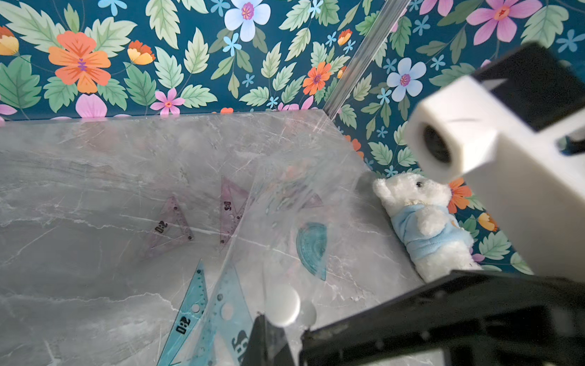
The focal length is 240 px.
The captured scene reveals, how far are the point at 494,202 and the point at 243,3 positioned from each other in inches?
17.55

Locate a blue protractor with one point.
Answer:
(312,248)

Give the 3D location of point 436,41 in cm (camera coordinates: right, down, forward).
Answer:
(29.8, -27.8, 53.8)

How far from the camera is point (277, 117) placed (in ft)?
1.915

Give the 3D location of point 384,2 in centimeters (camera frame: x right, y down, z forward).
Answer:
(20.4, -38.0, 57.0)

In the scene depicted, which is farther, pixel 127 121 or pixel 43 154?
pixel 127 121

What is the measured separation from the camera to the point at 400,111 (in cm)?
61.8

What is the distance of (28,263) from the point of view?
0.739 feet

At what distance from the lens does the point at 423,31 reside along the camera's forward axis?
550 mm

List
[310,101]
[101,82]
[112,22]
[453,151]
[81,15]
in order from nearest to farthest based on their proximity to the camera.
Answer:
[453,151]
[81,15]
[112,22]
[101,82]
[310,101]

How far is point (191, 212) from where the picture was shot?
1.128ft

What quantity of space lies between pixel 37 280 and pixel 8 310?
3.0cm

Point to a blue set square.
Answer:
(228, 320)

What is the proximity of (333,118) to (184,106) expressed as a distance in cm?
44.9

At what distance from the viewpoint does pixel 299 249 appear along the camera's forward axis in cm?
39.1

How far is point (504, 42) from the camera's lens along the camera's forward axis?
0.467 metres

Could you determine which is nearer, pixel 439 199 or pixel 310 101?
pixel 439 199

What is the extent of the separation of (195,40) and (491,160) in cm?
44.3

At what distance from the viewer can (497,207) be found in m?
0.104
